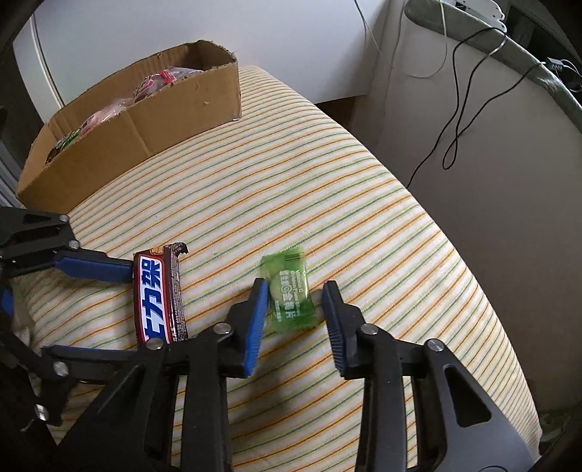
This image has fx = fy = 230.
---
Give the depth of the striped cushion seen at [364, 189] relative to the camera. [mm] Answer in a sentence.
The camera's distance to the striped cushion seen at [364, 189] comes out to 158 mm.
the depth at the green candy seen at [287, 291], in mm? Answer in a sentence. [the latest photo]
The green candy seen at [287, 291] appears at a camera distance of 116 mm.
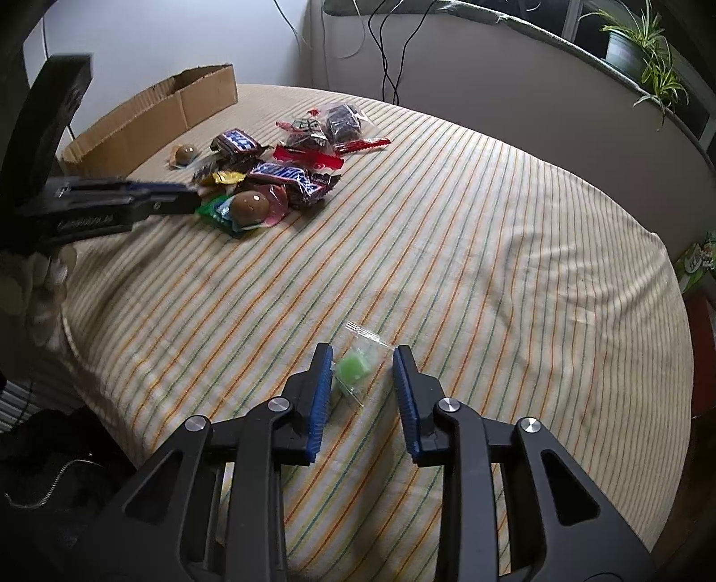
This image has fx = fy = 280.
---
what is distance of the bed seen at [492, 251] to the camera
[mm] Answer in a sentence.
From the lens, the bed seen at [492, 251] is about 169 mm away.
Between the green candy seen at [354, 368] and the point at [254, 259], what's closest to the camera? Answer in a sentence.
Weighing the green candy seen at [354, 368] against the point at [254, 259] for camera distance, the nearer is the green candy seen at [354, 368].
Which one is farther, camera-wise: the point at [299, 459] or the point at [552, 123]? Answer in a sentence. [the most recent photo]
Of the point at [299, 459] and the point at [552, 123], the one with the larger depth is the point at [552, 123].
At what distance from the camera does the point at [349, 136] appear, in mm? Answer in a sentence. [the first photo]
The z-distance from the camera to the point at [349, 136] is 187 mm.
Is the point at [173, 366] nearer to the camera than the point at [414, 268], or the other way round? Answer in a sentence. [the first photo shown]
Between the point at [414, 268] and the point at [173, 366], the lens is nearest to the point at [173, 366].
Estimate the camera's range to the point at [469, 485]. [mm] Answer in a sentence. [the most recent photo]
Judging by eye, the point at [469, 485] is 46 mm from the camera.
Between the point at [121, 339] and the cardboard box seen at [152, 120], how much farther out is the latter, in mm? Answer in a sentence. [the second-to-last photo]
The front-to-back separation from the point at [121, 339] back to the cardboard box seen at [152, 120] is 38 mm.
